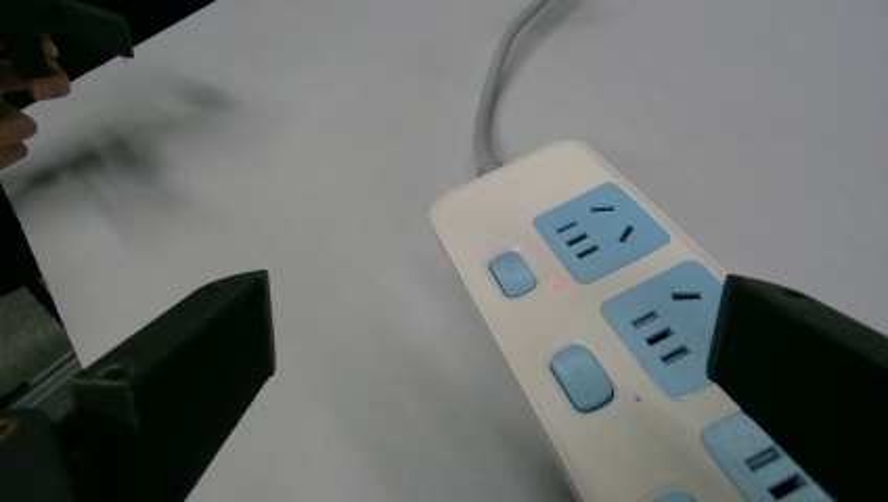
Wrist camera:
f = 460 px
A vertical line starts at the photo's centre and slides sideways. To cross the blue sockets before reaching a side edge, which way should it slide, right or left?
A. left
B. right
B. right
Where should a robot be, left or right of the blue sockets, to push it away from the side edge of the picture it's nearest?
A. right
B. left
A. right
